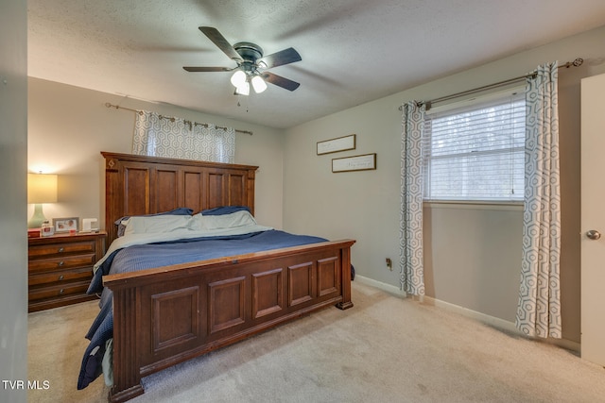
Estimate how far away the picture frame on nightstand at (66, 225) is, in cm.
294.1
